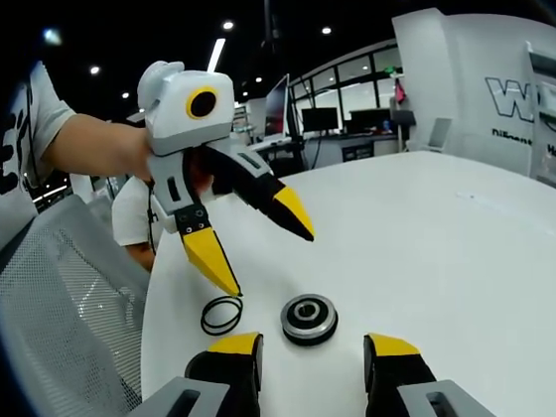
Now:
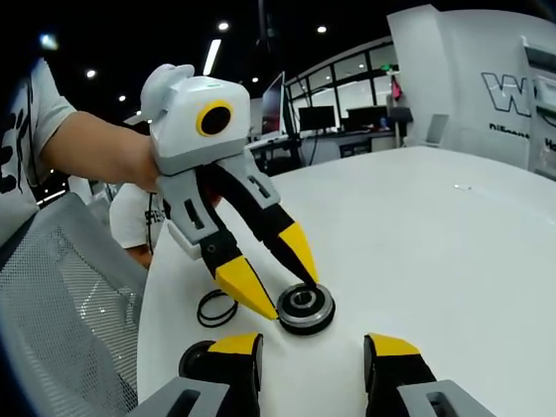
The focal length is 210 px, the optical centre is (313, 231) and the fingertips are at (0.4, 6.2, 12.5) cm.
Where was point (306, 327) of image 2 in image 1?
[309, 338]
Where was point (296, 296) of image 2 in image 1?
[300, 308]
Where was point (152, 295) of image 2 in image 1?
[154, 297]
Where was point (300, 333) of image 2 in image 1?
[303, 343]
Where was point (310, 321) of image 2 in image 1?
[314, 333]
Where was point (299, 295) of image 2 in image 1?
[303, 307]
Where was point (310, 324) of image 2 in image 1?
[313, 335]
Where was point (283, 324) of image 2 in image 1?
[287, 334]
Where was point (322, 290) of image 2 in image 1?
[325, 302]
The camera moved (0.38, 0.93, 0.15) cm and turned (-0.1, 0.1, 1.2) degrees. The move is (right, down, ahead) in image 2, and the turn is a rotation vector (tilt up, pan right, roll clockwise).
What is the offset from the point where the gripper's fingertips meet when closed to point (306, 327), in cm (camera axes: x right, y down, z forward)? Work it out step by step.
Match in image 1: (309, 338)
Lens distortion: too large to triangulate
Depth ~ 13.2 cm
Right of the camera ~ -0.5 cm
Down from the camera ~ 6.5 cm
From the fingertips = (right, down, depth) - fingertips = (-0.5, 6.5, 13.2) - (0.4, 6.2, 12.5) = (-0.9, 0.3, 0.7) cm
Between the fingers? maybe
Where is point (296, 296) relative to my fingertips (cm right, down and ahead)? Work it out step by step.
Match in image 1: (300, 308)
Lens distortion: too large to triangulate
Depth ~ 15.1 cm
Right of the camera ~ -1.3 cm
Down from the camera ~ 4.9 cm
From the fingertips = (right, down, depth) - fingertips = (-1.3, 4.9, 15.1) - (0.4, 6.2, 12.5) = (-1.7, -1.3, 2.6) cm
Between the fingers? no
